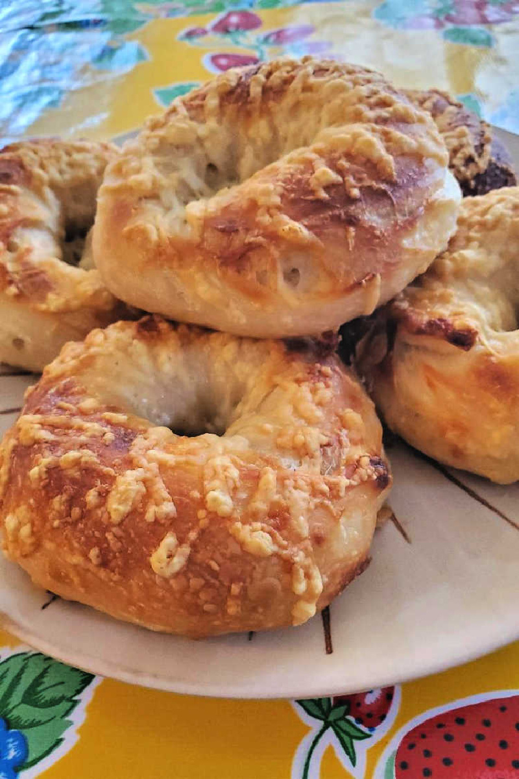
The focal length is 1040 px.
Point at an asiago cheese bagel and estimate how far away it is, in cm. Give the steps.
Pixel: (277, 200)
Edges: (93, 244), (448, 160)
Apparent size = sqrt((448 - 93)**2 + (244 - 160)**2) = 365 px
True size ~ 10.2 cm
Depth = focal length * true size / apparent size = 1040 * 10.2 / 365 = 29.1 cm
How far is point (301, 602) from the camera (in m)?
0.251
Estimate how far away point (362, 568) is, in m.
0.266
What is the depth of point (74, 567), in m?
0.260
